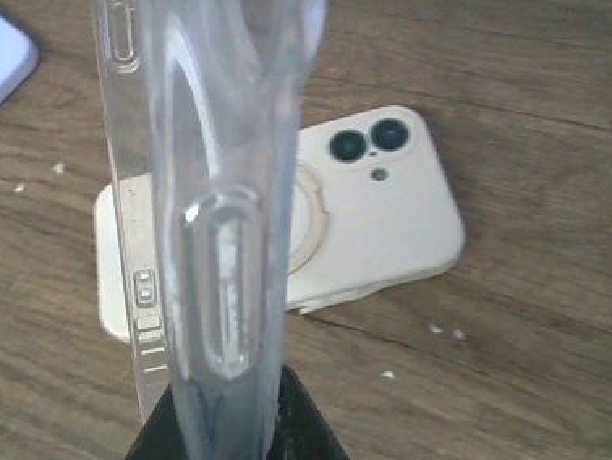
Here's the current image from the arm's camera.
measured distance the surface at column 588, row 281 to the surface at column 355, row 225 (centimeters)	9
depth at the surface at column 588, row 281 (centimeters)	25
camera-to-surface at column 114, row 389 distance (centimeters)	26
